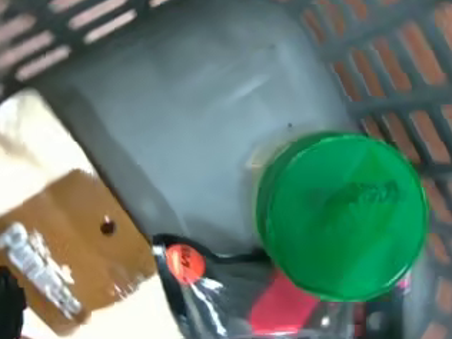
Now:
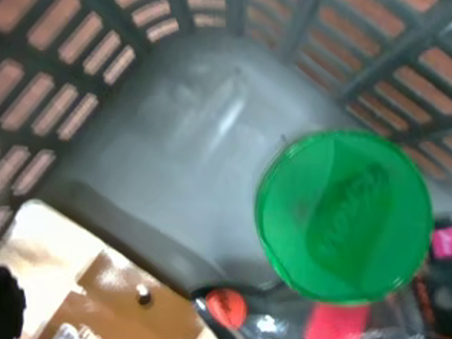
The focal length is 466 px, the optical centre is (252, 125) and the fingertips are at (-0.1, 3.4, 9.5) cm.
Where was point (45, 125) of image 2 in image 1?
[79, 21]
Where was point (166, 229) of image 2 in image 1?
[146, 168]
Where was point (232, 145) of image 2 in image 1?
[241, 112]
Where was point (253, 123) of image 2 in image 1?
[268, 101]
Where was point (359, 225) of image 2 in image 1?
[359, 229]
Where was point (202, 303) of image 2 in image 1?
[160, 251]
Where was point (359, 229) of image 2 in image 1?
[358, 233]
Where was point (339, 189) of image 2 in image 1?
[352, 191]
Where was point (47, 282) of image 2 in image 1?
[17, 176]
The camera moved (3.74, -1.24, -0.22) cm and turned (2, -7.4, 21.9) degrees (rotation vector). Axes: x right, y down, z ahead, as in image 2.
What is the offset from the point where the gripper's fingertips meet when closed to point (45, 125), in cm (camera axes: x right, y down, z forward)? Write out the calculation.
Match in image 1: (79, 21)
Lens distortion: small
Corrected for the turn = (79, 21) rotated by (-2, 7.4, -21.9) degrees = (122, 99)
Parallax in x = 122 - 45 = 77 px
Pixels from centre = 122 - 252 = -130 px
Depth = (focal length * move right - pixels from centre * move ahead) / parallax = (466 * 3.74 - (-130) * (-0.22)) / 77 = (1742.84 - 28.6) / 77 = 1714.24 / 77 = 22.3 cm
Right of the camera = (x - centre x) * depth / focal length = (45 - 252) * 22.3 / 466 = -9.9 cm
Down from the camera = (y - centre y) * depth / focal length = (125 - 125) * 22.3 / 466 = 0.0 cm
Offset = (right, down, depth) - fingertips = (-9.9, 0.0, 22.3) - (-0.1, 3.4, 9.5) = (-9.8, -3.4, 12.8) cm
Would the fingertips close on that exact spot? no
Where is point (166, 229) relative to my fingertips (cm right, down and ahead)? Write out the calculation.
Match in image 1: (146, 168)
Lens distortion: small
Corrected for the turn = (146, 168) rotated by (-2, 7.4, -21.9) degrees = (232, 208)
Parallax in x = 232 - 166 = 66 px
Pixels from centre = 232 - 252 = -20 px
Depth = (focal length * move right - pixels from centre * move ahead) / parallax = (466 * 3.74 - (-20) * (-0.22)) / 66 = (1742.84 - 4.4) / 66 = 1738.44 / 66 = 26.3 cm
Right of the camera = (x - centre x) * depth / focal length = (166 - 252) * 26.3 / 466 = -4.9 cm
Down from the camera = (y - centre y) * depth / focal length = (229 - 125) * 26.3 / 466 = 5.9 cm
Offset = (right, down, depth) - fingertips = (-4.9, 5.9, 26.3) - (-0.1, 3.4, 9.5) = (-4.8, 2.5, 16.8) cm
Would the fingertips close on that exact spot? no
